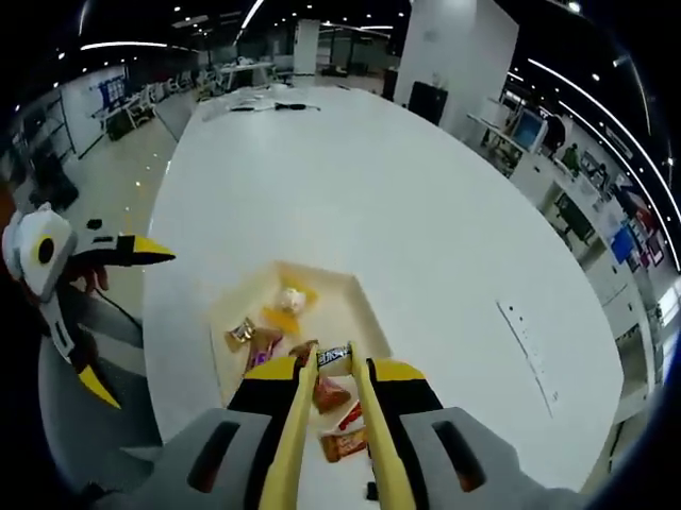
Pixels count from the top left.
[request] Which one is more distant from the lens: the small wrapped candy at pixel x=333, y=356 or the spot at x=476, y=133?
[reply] the spot at x=476, y=133
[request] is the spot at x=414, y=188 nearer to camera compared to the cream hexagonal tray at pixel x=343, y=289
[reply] no
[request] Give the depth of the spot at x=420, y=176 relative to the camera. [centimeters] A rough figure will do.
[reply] 55 cm
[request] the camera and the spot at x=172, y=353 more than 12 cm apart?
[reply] yes
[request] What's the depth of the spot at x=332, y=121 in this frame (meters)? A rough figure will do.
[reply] 0.75 m
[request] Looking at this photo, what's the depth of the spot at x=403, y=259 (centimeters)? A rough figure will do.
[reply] 37 cm
